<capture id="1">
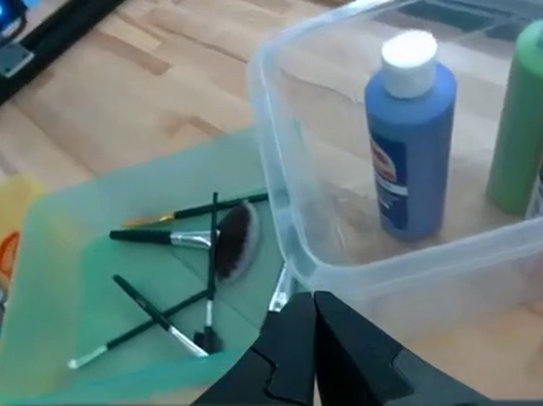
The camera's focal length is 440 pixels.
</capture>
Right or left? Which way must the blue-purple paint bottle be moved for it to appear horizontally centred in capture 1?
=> left
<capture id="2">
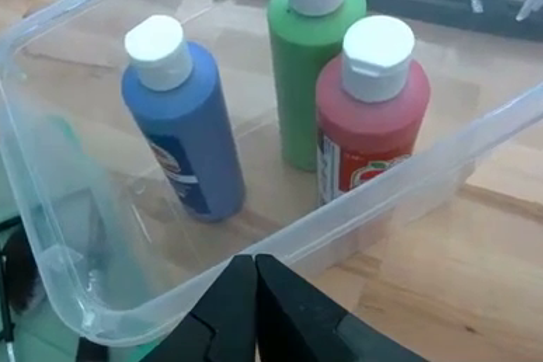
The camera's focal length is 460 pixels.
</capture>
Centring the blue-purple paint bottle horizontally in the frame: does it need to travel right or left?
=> right
